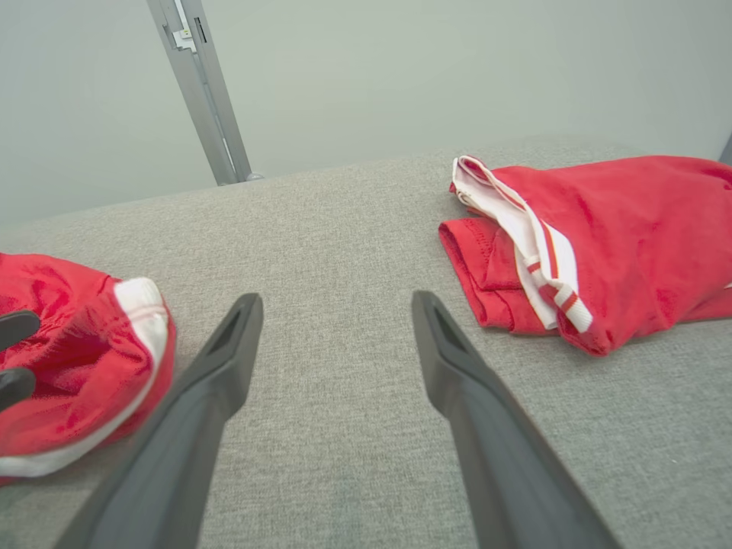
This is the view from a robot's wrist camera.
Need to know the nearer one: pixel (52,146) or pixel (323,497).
pixel (323,497)
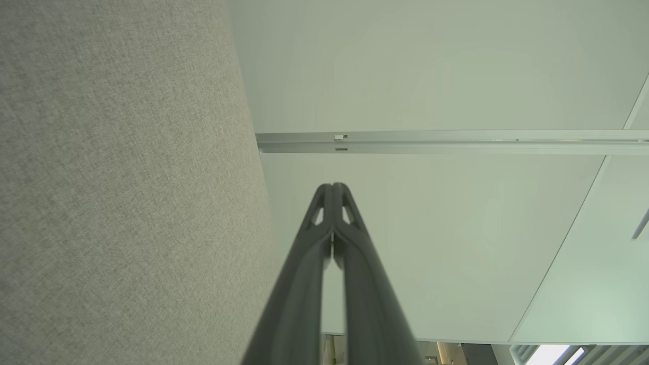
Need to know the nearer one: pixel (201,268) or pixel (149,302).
pixel (149,302)
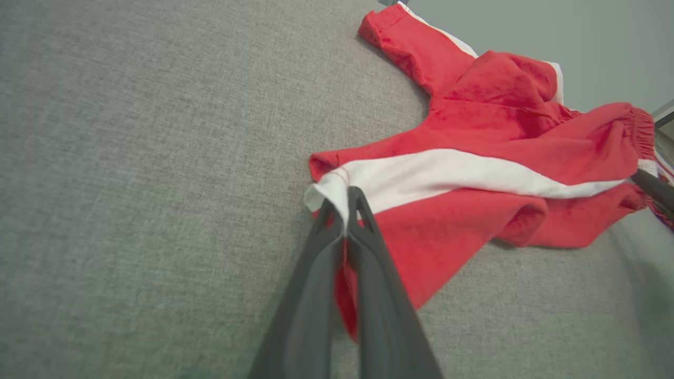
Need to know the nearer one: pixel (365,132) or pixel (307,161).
pixel (307,161)
